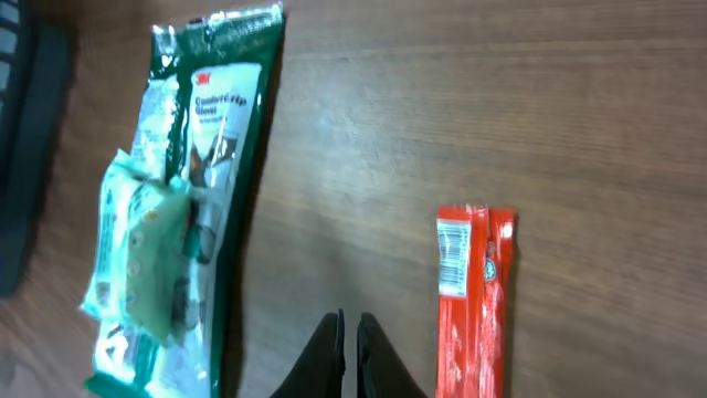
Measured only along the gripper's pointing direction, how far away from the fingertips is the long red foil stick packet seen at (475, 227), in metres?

0.070

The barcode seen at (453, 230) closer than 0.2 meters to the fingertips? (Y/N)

Y.

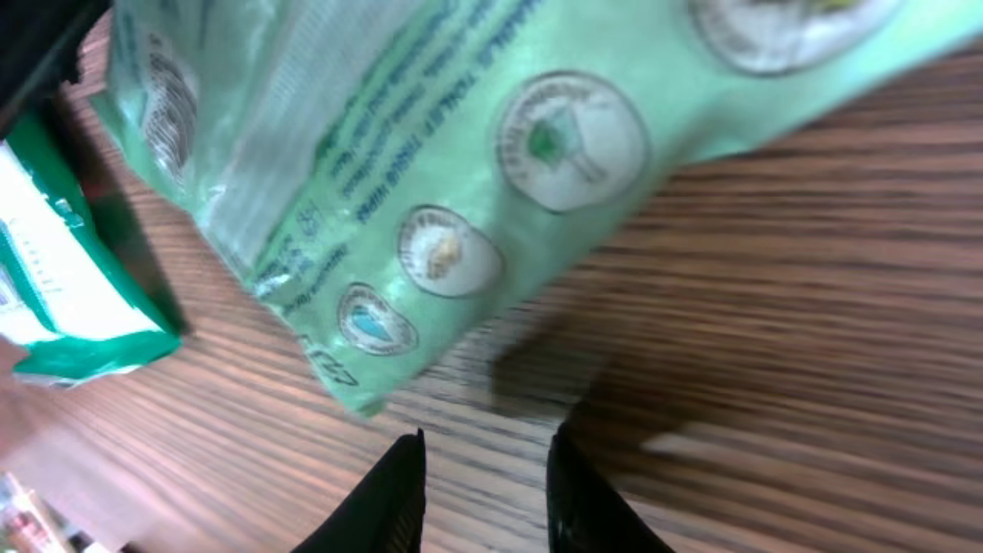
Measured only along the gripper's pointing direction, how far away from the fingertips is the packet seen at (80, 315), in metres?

0.073

